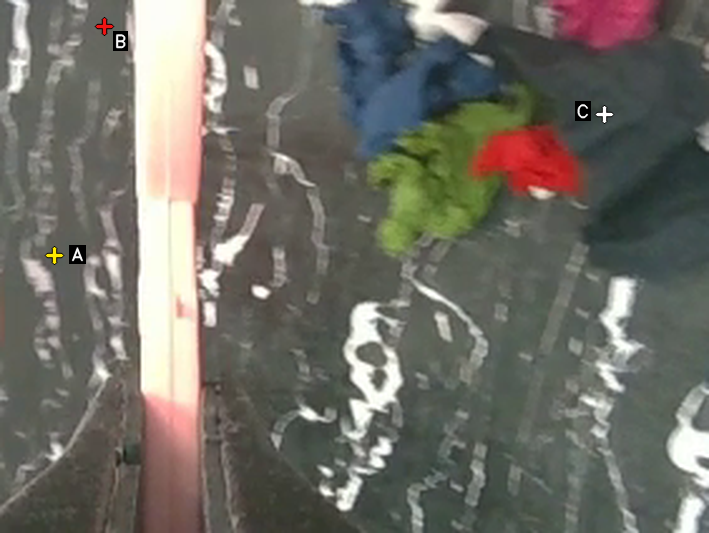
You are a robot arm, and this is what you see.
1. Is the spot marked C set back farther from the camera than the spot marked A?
No.
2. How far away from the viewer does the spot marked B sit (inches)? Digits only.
19.2
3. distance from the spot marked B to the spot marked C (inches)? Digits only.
11.1
